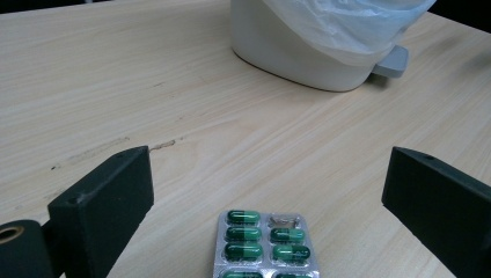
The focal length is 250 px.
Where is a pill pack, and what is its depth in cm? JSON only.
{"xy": [264, 249], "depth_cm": 14.7}
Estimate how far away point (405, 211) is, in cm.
8.3
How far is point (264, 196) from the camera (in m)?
0.18
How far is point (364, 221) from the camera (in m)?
0.18
